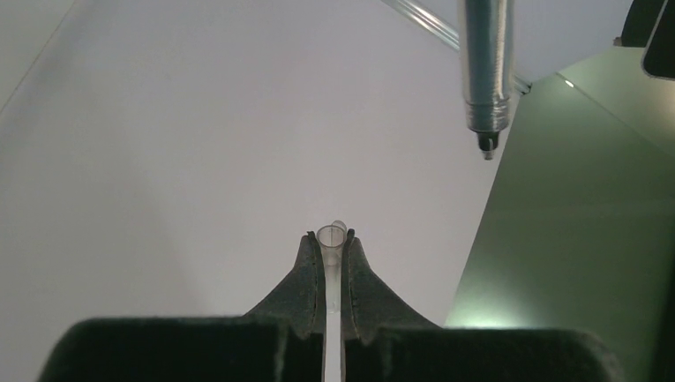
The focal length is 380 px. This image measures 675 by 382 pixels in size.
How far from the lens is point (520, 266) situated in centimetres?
99.1

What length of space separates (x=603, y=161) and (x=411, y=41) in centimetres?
69.2

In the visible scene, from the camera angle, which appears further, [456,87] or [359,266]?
[456,87]

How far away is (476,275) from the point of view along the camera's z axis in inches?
37.14

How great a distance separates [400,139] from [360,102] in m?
0.123

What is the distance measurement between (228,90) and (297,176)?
8.61 inches

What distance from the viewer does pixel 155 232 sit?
699 millimetres

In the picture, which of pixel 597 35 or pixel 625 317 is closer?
pixel 597 35

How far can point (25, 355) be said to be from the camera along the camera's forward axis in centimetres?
62.0

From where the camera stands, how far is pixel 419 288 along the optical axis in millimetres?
850

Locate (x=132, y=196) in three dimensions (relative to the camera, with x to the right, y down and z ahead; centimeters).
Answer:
(-37.4, 1.0, 69.2)

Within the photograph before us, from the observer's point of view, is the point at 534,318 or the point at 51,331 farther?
the point at 534,318

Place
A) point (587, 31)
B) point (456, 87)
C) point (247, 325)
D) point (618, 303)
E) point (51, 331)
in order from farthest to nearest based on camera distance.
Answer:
point (618, 303)
point (456, 87)
point (587, 31)
point (51, 331)
point (247, 325)

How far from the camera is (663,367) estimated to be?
1116 mm

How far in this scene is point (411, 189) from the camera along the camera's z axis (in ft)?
2.844

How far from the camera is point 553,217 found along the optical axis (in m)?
1.035

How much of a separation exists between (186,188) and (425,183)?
515 millimetres

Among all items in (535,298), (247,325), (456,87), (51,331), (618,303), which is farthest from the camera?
(618,303)

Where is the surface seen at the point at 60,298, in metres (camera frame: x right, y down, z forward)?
(-0.475, 0.185, 0.643)

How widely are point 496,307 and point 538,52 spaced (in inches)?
24.68

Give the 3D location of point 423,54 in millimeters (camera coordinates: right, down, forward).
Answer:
(206, -326, 911)

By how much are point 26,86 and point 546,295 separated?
124.0cm

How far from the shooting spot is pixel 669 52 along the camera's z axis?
0.480 ft
